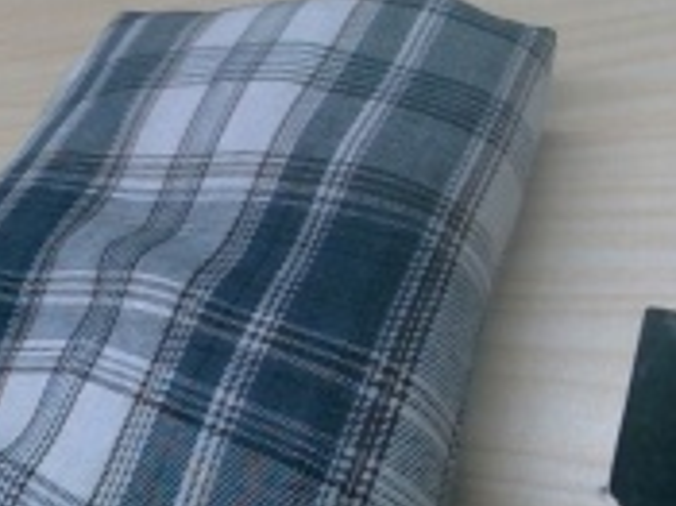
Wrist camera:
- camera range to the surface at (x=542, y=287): 221 millimeters.
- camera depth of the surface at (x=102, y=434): 166 millimeters.
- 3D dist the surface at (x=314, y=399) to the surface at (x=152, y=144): 93 millimeters.
